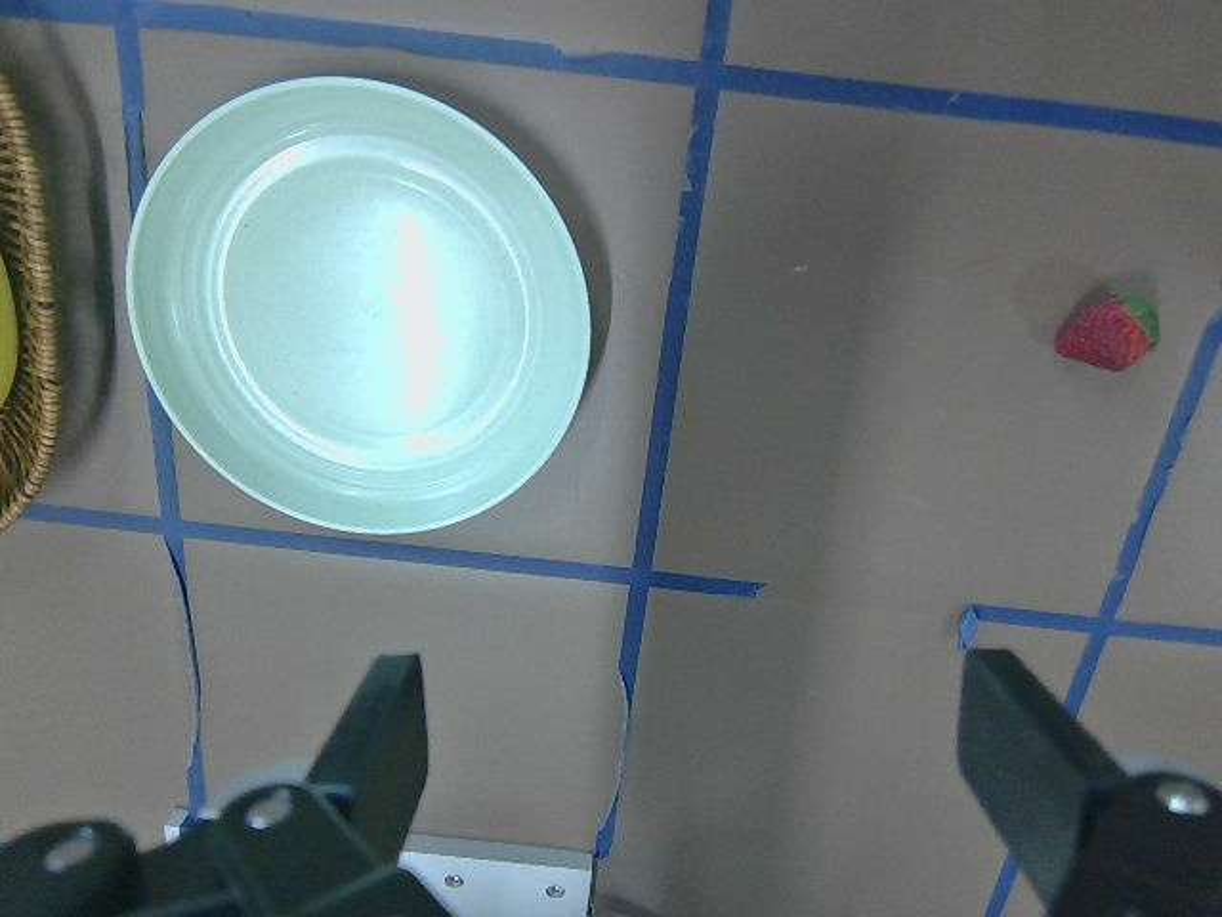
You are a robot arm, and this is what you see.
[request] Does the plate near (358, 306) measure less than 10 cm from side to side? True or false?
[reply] false
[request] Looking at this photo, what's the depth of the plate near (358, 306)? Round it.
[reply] It's 39 cm away.
